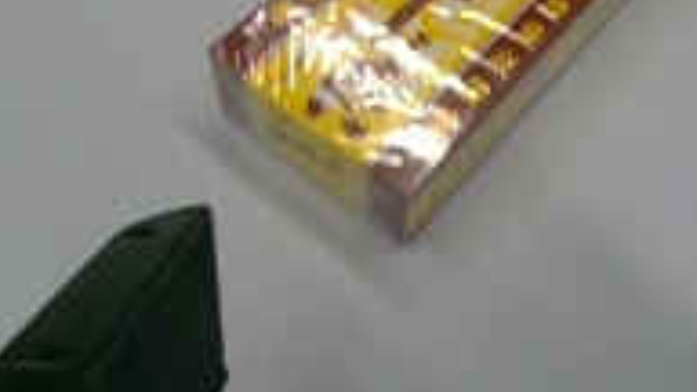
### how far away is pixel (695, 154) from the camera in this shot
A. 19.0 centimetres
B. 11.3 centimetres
A. 19.0 centimetres

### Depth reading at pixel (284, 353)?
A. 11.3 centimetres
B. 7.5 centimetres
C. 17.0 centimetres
C. 17.0 centimetres

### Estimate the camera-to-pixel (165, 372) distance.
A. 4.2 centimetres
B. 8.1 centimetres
B. 8.1 centimetres

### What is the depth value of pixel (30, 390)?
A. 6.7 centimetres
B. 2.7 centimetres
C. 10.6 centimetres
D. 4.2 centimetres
A. 6.7 centimetres

